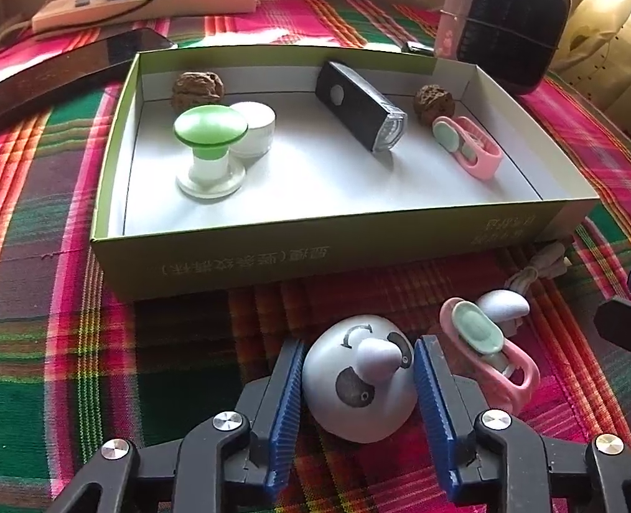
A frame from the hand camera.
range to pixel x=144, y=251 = 4.4 inches
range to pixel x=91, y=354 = 4.7 inches
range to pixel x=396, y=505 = 4.1 inches
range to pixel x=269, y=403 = 3.4 inches
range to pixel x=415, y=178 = 8.0 inches
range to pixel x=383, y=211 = 5.1 inches
